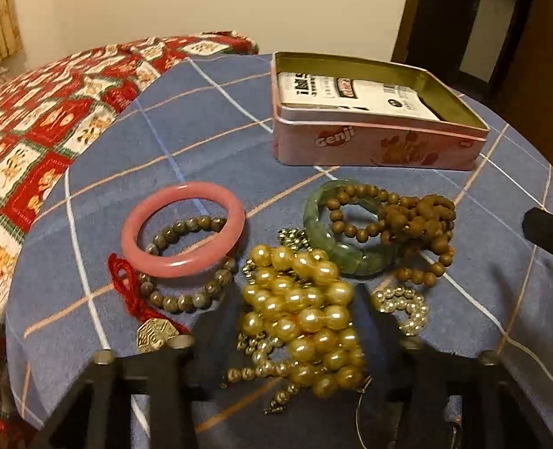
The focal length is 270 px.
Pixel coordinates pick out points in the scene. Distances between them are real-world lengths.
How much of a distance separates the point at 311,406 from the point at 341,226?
93mm

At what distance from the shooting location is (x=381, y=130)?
18.0 centimetres

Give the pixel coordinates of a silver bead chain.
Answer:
[407,308]

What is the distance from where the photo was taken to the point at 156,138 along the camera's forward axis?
215 mm

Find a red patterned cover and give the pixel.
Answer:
[6,163]

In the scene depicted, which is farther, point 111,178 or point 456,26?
point 456,26

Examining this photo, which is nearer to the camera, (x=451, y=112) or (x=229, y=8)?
(x=451, y=112)

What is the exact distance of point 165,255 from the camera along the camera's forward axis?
0.150m

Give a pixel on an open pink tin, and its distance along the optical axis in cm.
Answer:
(376, 145), 19.1 cm

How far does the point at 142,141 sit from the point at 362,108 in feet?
0.743

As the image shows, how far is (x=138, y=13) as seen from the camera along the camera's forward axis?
3.583 ft

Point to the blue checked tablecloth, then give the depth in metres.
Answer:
(213,137), 0.222 metres

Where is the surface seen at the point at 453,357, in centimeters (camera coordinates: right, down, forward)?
(5.4, 4.2, 6.4)

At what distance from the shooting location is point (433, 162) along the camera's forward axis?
0.670 feet

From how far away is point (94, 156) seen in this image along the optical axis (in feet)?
0.640

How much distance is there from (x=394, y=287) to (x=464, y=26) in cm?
321.9

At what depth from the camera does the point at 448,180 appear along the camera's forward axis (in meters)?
0.201

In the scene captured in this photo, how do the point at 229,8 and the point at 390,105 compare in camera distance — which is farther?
the point at 229,8

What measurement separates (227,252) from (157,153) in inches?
4.69

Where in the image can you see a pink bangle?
(183, 222)

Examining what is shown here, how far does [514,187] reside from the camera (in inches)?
7.93

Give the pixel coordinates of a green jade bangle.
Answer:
[336,242]

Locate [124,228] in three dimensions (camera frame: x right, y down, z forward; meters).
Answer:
(-0.094, 0.003, 0.150)
